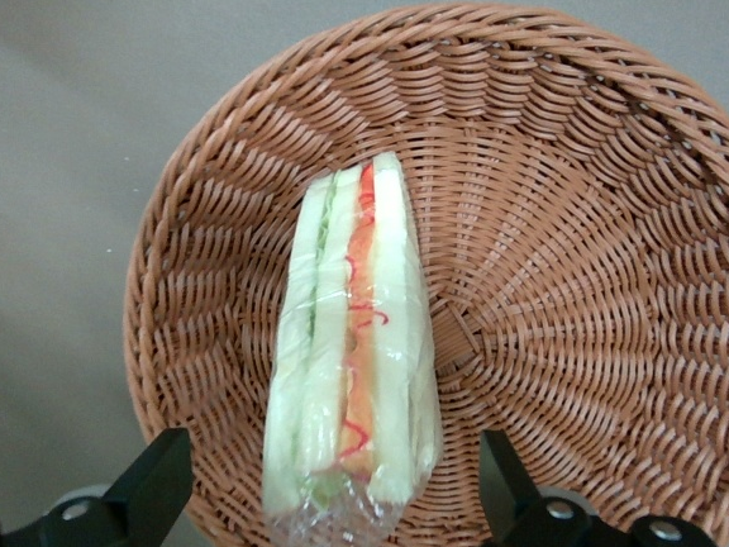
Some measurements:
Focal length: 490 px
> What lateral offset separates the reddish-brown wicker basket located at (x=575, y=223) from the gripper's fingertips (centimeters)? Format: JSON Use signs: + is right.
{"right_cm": 11}
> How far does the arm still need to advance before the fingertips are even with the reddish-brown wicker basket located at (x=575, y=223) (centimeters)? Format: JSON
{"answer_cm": 8}
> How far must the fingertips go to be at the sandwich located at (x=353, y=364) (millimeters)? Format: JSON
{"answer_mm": 25}
